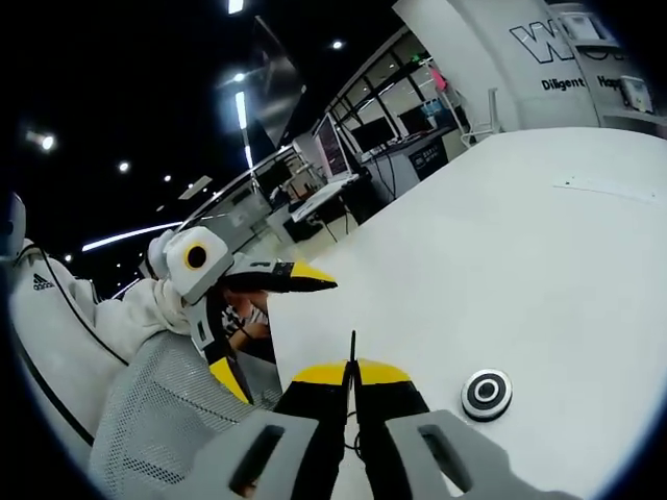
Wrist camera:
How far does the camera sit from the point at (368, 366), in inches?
3.8 in
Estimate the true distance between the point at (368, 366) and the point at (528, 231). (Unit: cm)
29.9 cm
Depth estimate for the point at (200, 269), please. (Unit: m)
0.191 m
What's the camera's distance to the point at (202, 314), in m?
0.187 m
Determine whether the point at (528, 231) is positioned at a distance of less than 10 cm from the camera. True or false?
False
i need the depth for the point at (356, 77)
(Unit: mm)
3349 mm
